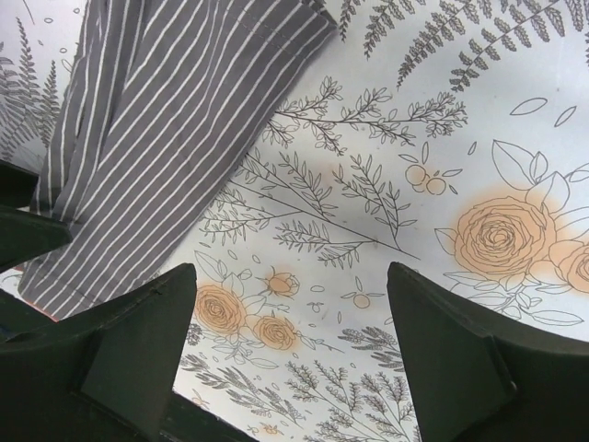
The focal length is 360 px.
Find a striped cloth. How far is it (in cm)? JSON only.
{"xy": [179, 82], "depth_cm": 16.8}
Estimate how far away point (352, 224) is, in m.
0.184
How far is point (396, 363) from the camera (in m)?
0.211
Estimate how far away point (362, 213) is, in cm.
18.0
